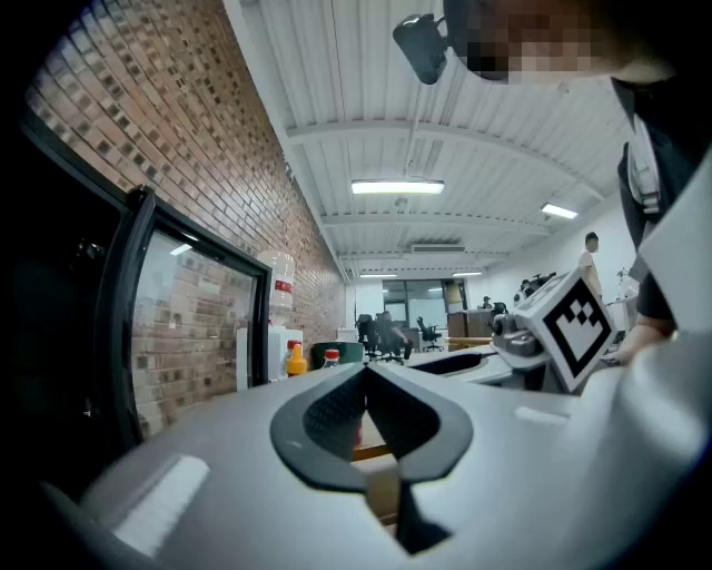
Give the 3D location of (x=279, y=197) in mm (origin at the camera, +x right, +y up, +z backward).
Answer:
(-733, 773, -1369)

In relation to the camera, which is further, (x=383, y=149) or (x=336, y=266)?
(x=336, y=266)

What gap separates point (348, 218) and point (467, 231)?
9.012ft

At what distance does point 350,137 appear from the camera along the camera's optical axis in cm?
146.7

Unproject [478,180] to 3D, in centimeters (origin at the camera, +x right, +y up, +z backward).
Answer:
(186.6, 158.4, -208.5)

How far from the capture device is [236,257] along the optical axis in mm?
352

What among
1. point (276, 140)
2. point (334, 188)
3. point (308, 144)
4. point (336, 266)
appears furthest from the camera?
point (336, 266)

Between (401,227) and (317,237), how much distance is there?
5.896ft

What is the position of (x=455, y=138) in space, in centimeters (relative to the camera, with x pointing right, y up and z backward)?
(103.6, 155.3, -134.9)

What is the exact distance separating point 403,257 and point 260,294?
4.21 metres

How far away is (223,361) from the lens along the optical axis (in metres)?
0.31

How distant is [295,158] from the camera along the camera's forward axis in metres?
1.55

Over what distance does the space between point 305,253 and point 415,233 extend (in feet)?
8.50

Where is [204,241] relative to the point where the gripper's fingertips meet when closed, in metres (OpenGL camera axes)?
(-0.317, 0.134, -0.150)

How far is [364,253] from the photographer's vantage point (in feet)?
14.51

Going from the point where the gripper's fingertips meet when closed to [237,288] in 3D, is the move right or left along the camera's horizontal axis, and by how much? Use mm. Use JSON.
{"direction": "left", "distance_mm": 321}

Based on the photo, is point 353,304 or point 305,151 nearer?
point 305,151

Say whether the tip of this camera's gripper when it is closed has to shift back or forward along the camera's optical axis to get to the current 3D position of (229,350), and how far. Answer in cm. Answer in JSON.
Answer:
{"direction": "forward", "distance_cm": 22.2}

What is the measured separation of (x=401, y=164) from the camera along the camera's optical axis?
6.464 feet

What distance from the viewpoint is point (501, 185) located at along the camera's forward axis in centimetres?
207.4

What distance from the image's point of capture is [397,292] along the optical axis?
446.4cm

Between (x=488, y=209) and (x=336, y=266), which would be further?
(x=336, y=266)

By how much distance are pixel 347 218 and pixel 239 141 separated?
237.4cm

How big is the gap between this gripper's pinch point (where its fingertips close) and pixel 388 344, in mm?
3652

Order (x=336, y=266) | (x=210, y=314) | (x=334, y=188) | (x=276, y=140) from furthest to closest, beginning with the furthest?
(x=336, y=266)
(x=334, y=188)
(x=276, y=140)
(x=210, y=314)

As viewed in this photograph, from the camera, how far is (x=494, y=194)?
2.30 metres

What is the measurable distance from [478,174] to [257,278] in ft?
9.95
